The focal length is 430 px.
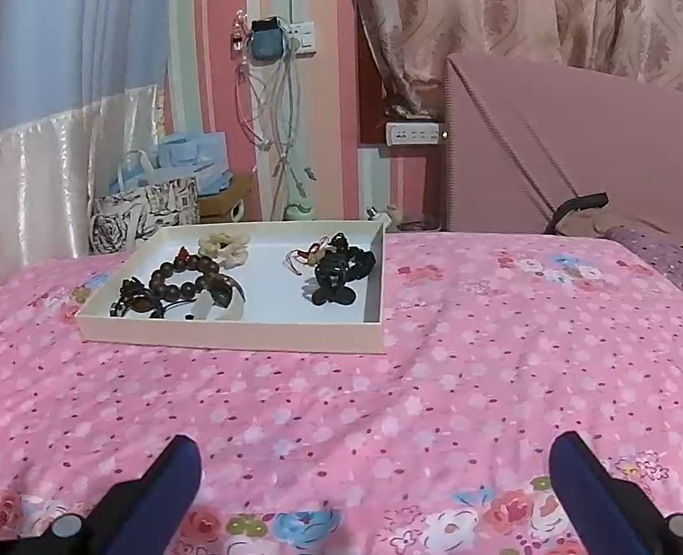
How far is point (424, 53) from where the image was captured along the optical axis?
1.064 meters

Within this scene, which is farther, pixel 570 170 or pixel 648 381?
pixel 570 170

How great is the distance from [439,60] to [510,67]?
0.194 meters

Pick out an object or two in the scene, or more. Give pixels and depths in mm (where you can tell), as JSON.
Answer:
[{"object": "wooden bead bracelet", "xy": [183, 278]}, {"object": "tray", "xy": [231, 335], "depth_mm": 392}]

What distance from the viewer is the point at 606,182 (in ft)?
3.501

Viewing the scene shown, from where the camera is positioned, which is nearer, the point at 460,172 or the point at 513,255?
the point at 513,255

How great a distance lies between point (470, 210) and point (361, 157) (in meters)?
0.340

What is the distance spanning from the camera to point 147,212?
32.53 inches

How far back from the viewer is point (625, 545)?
5.8 cm

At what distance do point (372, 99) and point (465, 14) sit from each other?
0.356 metres

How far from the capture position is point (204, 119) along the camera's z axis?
3.778ft

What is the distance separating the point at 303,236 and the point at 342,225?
0.187 feet

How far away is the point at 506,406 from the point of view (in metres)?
0.313

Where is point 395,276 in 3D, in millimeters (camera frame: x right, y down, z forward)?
(64, -2, 510)

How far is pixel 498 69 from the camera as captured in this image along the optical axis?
39.55 inches

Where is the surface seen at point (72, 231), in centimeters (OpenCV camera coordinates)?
(-49.4, -9.3, 68.3)

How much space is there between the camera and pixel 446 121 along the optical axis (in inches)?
41.67
